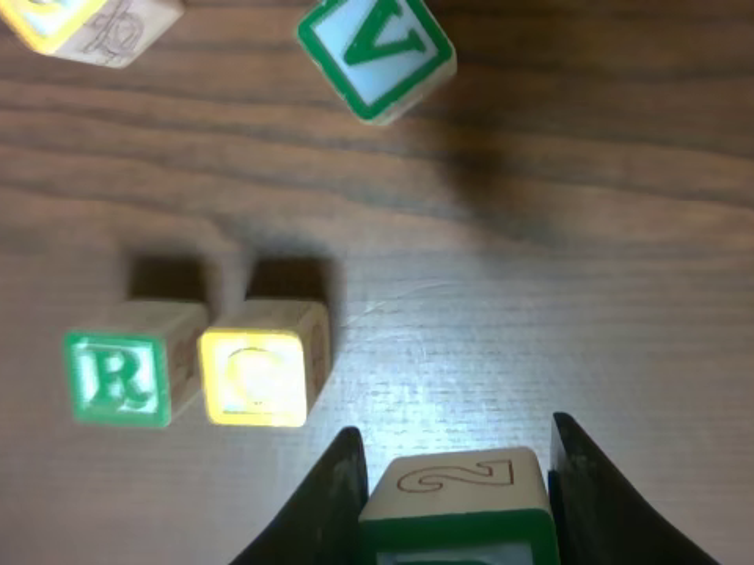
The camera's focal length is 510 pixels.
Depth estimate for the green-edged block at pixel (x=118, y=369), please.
~15.1 centimeters

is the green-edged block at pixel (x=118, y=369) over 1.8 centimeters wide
Yes

